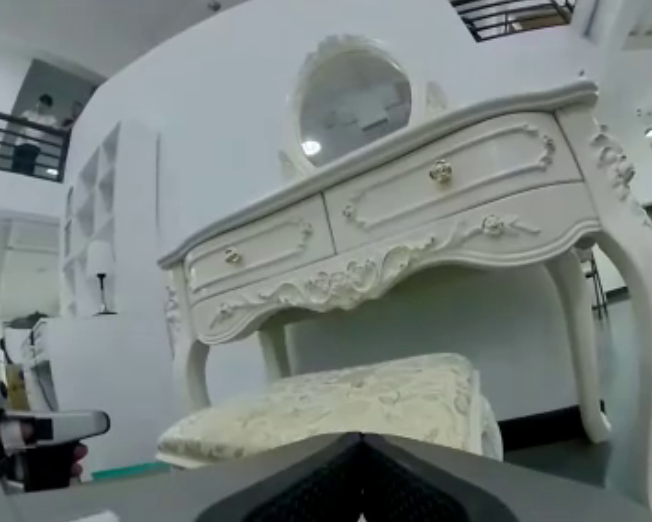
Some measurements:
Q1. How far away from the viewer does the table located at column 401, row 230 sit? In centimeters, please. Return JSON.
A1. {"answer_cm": 40.5}

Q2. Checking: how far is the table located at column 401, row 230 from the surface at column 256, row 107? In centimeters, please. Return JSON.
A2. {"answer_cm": 108.6}

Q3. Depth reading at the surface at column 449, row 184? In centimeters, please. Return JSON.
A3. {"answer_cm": 36.7}

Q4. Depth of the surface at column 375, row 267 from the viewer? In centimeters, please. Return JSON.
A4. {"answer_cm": 41.5}

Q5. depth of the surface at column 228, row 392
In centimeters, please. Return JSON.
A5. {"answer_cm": 108.5}

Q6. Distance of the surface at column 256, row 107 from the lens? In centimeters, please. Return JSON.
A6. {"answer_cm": 117.6}

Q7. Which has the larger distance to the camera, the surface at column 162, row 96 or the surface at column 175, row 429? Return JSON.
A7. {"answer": "surface at column 162, row 96"}

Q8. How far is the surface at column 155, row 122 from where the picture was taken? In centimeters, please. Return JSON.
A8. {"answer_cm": 164.2}

